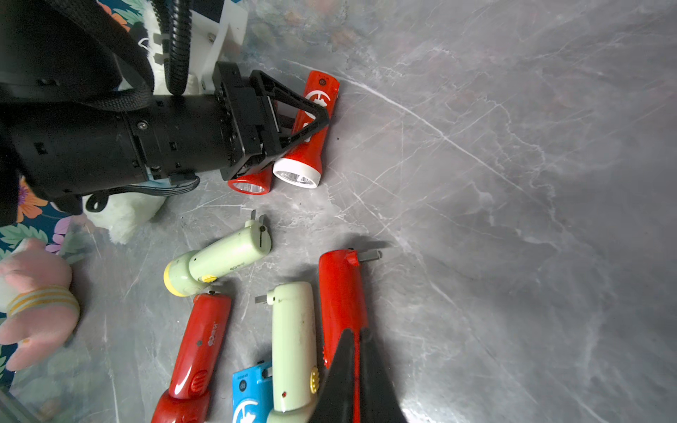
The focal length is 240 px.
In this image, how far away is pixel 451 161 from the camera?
0.208m

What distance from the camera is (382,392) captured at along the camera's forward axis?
0.064 meters

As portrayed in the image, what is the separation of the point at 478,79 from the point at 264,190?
0.235 metres

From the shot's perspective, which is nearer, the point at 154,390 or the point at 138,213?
the point at 154,390

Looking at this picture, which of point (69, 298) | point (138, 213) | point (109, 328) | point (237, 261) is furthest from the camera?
point (69, 298)

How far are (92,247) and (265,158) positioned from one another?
0.517m

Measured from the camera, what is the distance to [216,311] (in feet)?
0.827

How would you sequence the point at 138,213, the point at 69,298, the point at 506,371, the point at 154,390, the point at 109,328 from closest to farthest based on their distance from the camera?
the point at 506,371, the point at 154,390, the point at 138,213, the point at 109,328, the point at 69,298

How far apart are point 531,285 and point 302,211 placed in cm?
20.9

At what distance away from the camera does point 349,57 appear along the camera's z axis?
292mm

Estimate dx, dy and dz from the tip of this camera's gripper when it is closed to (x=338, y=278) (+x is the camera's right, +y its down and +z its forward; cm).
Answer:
(-0.9, 0.4, 9.5)

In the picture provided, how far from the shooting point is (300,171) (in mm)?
220

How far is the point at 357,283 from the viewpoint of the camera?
0.629 feet

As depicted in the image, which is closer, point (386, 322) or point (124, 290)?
point (386, 322)

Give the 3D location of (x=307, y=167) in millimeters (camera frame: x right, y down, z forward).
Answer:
(-39, -34, 221)

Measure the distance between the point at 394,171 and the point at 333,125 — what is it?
0.096 metres

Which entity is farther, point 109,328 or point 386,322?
point 109,328

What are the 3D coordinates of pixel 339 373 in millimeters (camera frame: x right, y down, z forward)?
(-3, 46, 70)

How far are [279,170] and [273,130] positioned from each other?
0.150ft

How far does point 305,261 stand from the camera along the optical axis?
0.247 metres

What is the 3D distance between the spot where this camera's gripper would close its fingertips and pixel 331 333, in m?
0.094

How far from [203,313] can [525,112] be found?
0.348 meters

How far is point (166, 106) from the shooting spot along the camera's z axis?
15.9cm

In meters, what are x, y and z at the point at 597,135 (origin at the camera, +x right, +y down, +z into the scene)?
(0.176, -0.047, 0.168)

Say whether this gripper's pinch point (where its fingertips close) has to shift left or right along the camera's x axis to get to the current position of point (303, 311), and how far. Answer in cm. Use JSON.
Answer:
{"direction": "left", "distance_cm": 4.0}

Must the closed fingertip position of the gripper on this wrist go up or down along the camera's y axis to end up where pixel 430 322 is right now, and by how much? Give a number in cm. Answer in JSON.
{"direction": "down", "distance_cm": 3.3}

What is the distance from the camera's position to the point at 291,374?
0.608 feet
